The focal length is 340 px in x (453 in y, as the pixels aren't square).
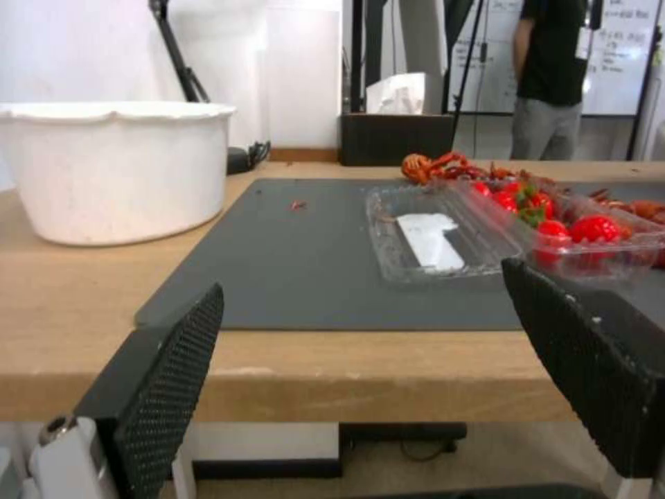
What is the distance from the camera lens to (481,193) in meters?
0.369

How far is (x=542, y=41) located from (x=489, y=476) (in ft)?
5.487

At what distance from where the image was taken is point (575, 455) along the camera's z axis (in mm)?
1153

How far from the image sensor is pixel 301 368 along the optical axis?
0.611 ft

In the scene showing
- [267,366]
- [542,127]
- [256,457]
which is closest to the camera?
[267,366]

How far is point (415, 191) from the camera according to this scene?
0.422 metres

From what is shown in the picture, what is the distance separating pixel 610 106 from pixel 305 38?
9.076 feet

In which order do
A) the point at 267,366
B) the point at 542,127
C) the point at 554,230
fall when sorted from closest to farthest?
the point at 267,366
the point at 554,230
the point at 542,127

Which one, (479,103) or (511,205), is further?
(479,103)

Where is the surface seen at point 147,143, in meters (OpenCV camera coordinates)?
(-0.170, -0.074, 0.306)

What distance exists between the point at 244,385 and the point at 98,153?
0.229 meters

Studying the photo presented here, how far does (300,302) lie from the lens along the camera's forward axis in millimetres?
242

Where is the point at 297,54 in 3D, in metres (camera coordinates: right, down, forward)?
(-0.077, -0.326, 0.744)

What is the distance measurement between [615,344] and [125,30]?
37.26 inches

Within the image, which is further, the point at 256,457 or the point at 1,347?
the point at 256,457

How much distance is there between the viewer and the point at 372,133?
68.5cm

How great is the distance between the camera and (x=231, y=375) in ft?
0.604

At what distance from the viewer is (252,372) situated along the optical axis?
185mm

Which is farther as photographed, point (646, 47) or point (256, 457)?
point (646, 47)

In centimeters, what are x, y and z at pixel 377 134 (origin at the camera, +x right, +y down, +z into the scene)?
(9.4, -17.8, 68.7)

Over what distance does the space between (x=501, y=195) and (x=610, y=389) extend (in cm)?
29.3

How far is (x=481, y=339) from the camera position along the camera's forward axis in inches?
8.12

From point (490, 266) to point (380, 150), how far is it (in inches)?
18.57
